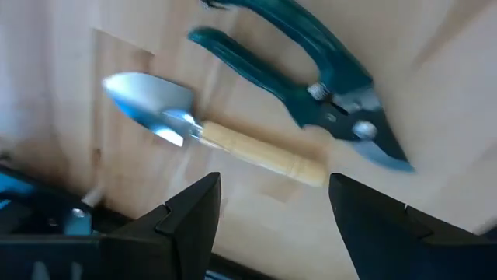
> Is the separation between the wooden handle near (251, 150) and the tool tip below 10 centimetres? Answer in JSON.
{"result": true}
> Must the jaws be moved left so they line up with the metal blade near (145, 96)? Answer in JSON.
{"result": true}
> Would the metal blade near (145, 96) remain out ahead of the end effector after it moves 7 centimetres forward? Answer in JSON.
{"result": true}
